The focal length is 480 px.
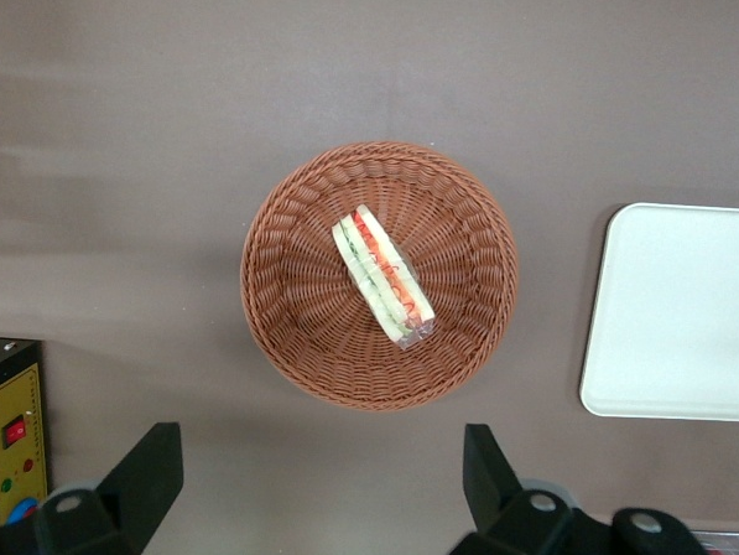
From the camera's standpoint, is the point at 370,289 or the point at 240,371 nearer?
the point at 370,289

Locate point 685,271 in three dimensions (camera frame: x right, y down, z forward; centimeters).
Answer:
(37.4, -0.7, 57.1)

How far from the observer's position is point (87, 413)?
0.59m

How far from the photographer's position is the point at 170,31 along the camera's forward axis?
0.50 m

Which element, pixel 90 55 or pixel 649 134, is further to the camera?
pixel 649 134

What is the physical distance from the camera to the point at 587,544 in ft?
0.32

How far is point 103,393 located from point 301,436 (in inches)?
9.90

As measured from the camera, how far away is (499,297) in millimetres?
518

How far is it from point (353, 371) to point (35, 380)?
1.250 ft

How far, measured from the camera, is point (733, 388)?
608 millimetres

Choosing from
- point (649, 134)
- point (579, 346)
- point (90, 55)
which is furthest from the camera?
point (579, 346)

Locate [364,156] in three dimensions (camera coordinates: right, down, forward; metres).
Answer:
(-0.005, -0.119, 0.474)

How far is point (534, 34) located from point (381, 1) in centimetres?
16.5

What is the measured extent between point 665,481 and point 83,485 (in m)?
0.77

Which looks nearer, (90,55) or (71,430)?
(90,55)

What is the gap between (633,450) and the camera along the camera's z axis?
2.057ft

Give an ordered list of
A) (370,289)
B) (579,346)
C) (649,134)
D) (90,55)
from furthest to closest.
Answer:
(579,346) > (649,134) > (90,55) > (370,289)

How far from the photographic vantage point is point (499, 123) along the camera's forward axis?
0.53m

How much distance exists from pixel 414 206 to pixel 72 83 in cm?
39.0

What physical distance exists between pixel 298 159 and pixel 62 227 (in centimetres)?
28.3

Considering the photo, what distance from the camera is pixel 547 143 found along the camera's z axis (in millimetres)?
534

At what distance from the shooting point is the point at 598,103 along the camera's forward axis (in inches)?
20.72

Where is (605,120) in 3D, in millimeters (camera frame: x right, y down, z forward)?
(261, -173, 531)
